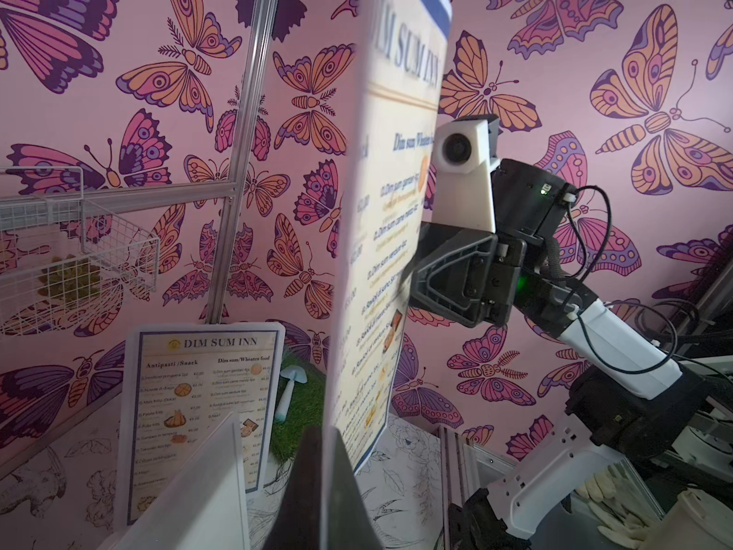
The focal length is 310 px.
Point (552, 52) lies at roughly 62 centimeters from the camera.
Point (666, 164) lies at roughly 64 centimeters from the camera.
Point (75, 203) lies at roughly 38 centimeters from the camera.
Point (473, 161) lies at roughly 23 centimeters from the camera.
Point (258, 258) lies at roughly 85 centimeters from the camera.
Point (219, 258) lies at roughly 84 centimeters from the camera.
